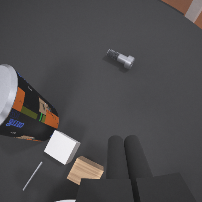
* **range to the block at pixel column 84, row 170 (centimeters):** 14.0
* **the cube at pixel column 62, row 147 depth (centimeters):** 15.2
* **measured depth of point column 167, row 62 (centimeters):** 23.9
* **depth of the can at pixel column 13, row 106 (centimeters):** 8.4
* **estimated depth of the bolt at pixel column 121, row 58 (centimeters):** 21.7
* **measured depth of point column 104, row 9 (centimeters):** 30.7
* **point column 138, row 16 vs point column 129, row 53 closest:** point column 129, row 53
